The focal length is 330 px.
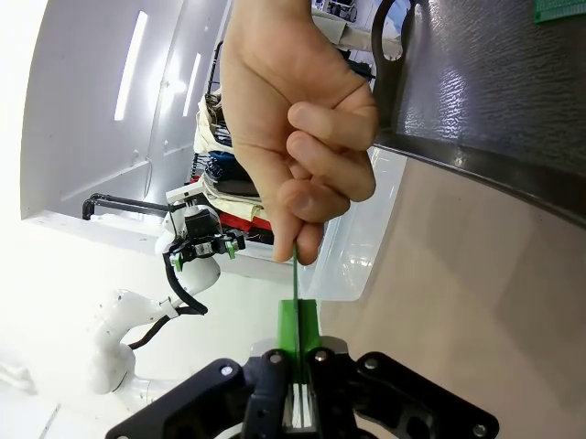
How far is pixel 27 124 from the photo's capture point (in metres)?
1.48

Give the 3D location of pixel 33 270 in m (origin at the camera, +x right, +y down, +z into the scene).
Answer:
(-1.780, 0.292, 1.749)

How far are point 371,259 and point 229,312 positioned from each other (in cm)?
151.5

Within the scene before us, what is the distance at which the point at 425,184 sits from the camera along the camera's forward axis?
17.04 inches

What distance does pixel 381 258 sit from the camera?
0.54m

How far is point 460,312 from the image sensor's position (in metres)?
0.30

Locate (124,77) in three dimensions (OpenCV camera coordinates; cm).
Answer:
(-159.5, -142.2, 261.6)

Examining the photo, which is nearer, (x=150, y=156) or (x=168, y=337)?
(x=168, y=337)

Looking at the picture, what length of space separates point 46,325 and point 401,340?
254.9cm

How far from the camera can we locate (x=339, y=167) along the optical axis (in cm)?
18.9

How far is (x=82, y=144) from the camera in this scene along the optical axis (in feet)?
7.35

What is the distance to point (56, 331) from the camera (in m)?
1.91

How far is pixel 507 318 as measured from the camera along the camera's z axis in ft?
0.76

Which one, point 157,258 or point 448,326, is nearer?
point 448,326

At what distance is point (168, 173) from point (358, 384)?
5.09 metres

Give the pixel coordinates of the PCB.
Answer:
(295, 275)

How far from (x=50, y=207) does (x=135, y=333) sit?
3.695 ft

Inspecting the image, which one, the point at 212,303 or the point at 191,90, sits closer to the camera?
the point at 212,303
